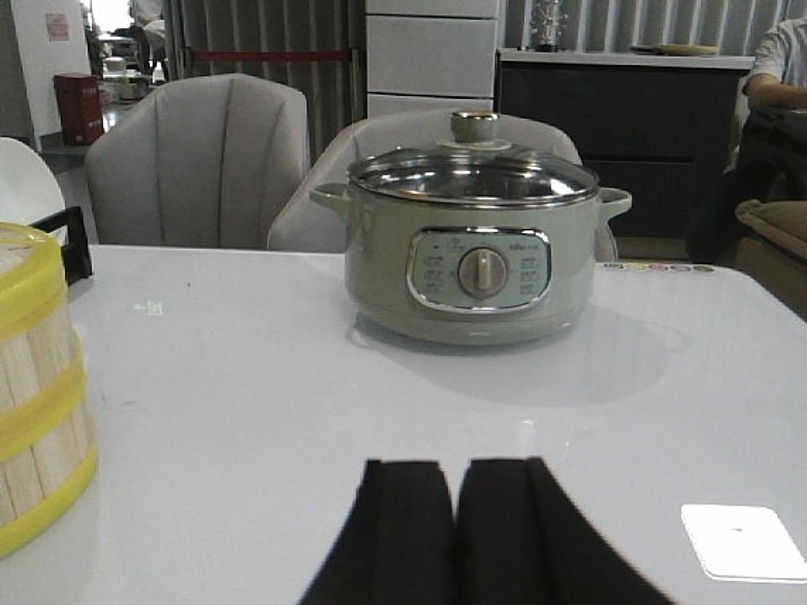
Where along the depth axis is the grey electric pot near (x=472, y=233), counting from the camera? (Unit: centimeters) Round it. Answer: about 57 cm
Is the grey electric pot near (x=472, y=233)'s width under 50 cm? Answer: yes
